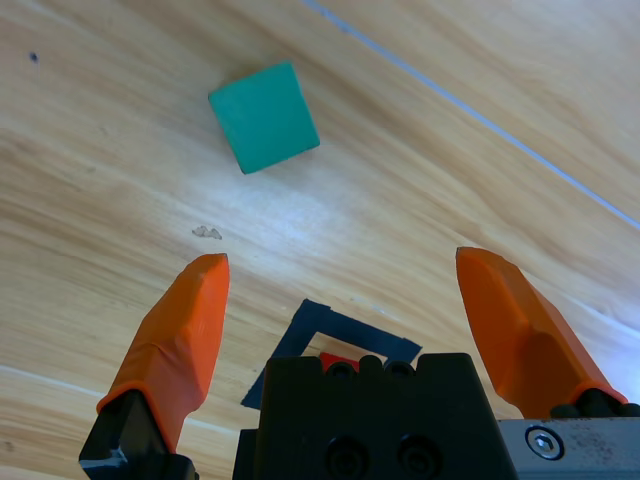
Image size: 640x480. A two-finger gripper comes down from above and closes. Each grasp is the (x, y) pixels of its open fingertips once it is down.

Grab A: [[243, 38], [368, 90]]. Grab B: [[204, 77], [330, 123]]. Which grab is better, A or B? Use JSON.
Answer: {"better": "B", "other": "slips"}

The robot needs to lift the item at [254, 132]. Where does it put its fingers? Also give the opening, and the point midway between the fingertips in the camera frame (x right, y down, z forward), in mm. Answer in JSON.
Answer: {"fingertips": [[211, 137], [321, 91]], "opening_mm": 63, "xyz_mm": [-28, -68, 207]}

